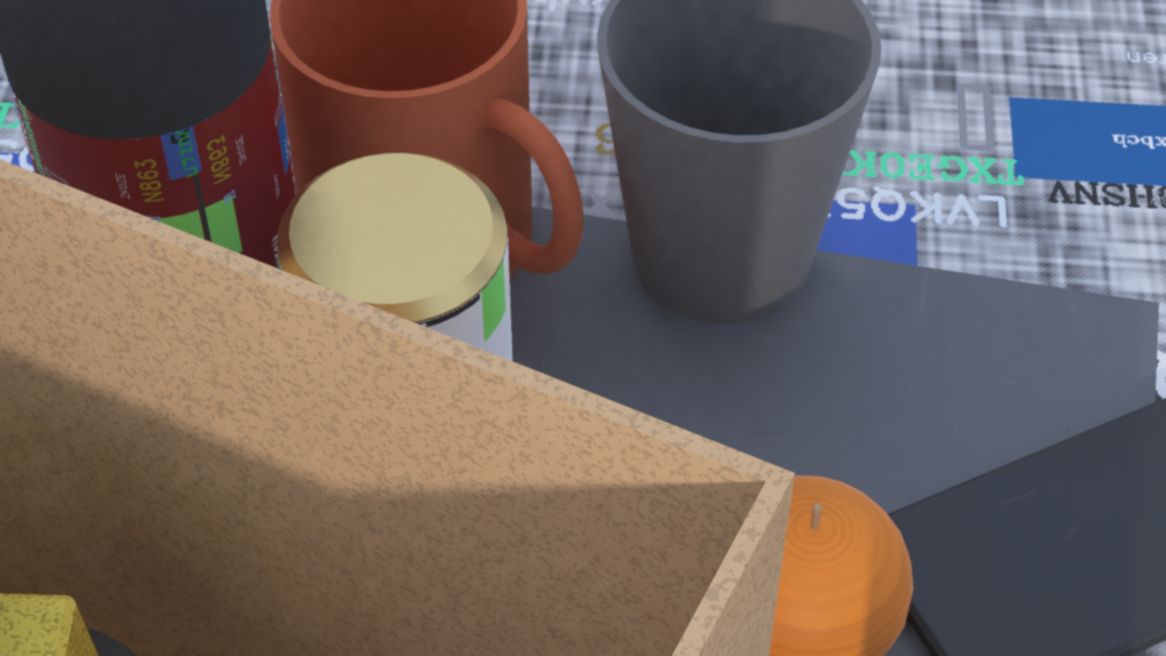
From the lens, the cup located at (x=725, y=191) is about 0.656m away.
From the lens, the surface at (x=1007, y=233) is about 0.751m away.
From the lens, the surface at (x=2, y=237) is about 0.484m away.
